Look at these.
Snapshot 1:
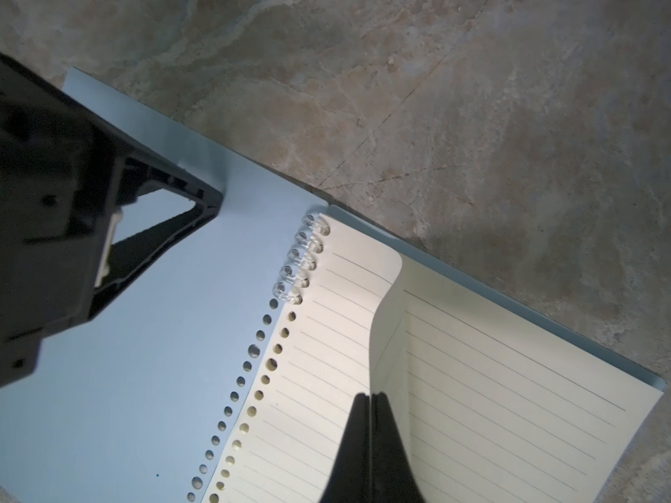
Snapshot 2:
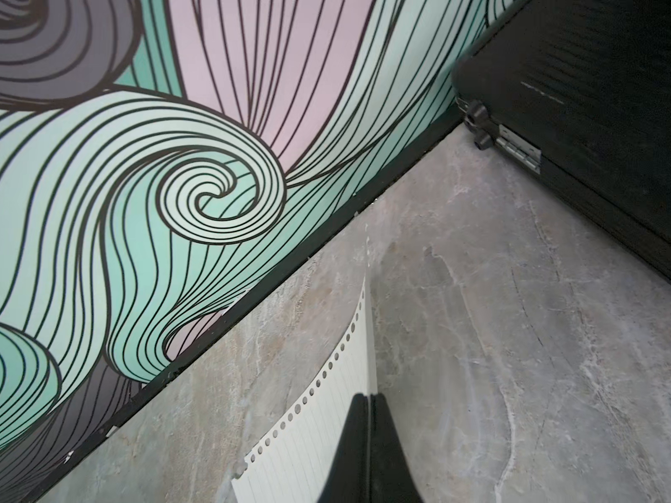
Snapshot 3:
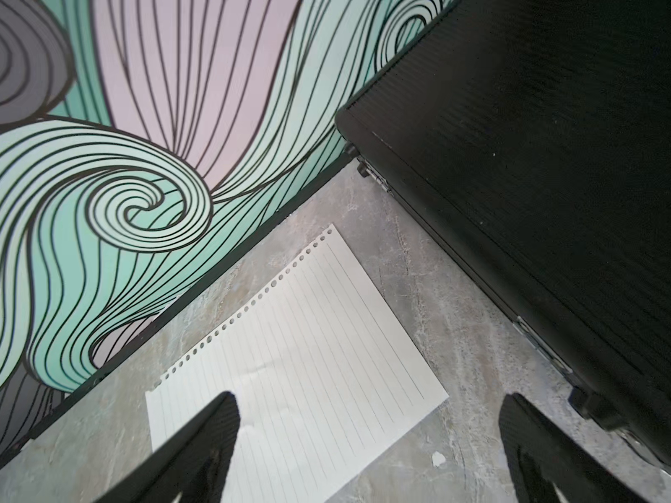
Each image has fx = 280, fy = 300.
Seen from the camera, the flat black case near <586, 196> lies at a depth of 5.2 inches.
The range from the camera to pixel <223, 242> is 14.2 inches.
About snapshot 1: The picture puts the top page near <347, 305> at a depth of 6.0 inches.
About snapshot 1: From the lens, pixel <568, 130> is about 5.0 inches away.
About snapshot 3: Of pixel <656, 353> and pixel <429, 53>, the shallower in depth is pixel <656, 353>.
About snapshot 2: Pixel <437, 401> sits 7.0 inches from the camera.
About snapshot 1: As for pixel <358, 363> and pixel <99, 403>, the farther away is pixel <99, 403>.
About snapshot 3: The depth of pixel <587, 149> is 5.5 inches.
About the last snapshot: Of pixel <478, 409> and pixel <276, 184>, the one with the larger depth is pixel <276, 184>.
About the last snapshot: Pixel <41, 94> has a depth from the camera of 8.9 inches.
